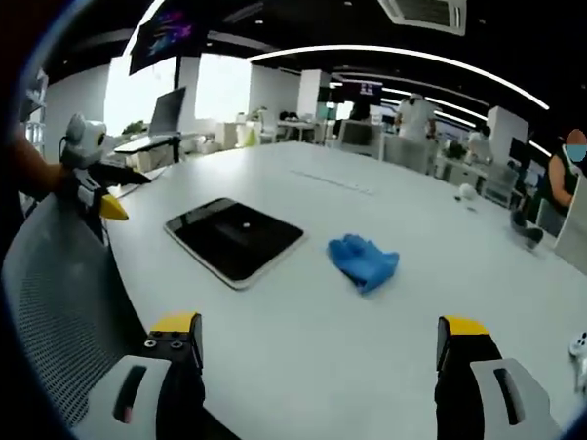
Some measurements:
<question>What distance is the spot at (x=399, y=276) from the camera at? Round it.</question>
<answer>Maybe 26 cm.</answer>
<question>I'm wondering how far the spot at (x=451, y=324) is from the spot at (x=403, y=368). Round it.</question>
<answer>About 12 cm.</answer>
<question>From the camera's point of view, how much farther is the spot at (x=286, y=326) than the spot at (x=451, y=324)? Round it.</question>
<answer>Close to 12 cm.</answer>
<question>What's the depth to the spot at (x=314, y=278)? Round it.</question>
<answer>It's about 26 cm away.</answer>
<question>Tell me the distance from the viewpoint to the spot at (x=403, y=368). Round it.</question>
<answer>Roughly 14 cm.</answer>
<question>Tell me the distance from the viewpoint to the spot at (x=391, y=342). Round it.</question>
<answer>17 cm.</answer>
